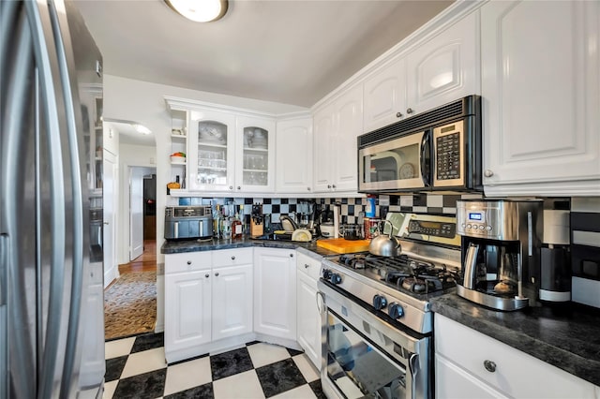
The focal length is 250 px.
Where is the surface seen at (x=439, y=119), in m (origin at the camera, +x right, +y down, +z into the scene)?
(0.70, -0.40, 1.25)

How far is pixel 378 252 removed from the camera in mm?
1551

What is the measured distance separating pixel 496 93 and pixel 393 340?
1.15 meters

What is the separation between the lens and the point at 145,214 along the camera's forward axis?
24.3ft

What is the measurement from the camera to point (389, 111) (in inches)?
62.4

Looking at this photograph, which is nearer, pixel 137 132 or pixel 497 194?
pixel 497 194

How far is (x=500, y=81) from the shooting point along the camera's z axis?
1.05m

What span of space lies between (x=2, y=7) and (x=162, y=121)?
219 centimetres

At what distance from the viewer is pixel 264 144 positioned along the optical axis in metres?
2.60

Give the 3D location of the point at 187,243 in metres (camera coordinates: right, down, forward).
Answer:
(-0.94, 0.37, 2.11)

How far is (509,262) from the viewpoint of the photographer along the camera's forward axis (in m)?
1.00

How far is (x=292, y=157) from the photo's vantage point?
101 inches

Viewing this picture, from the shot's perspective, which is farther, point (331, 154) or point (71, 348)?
point (331, 154)

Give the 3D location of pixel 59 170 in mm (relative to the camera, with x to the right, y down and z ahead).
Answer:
(-456, -54, 475)

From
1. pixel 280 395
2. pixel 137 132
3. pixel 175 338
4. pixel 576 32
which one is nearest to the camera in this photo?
pixel 576 32

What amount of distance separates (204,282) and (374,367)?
4.49 ft

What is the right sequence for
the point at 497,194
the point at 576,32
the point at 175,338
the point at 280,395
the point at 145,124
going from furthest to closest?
the point at 145,124
the point at 175,338
the point at 280,395
the point at 497,194
the point at 576,32

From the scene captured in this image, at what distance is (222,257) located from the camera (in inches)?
81.1

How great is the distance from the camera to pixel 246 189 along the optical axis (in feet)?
8.15

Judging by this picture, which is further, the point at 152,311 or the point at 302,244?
the point at 152,311

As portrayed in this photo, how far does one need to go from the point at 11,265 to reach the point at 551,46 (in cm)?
161

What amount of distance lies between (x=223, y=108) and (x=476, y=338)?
7.91ft

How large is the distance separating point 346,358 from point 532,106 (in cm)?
149
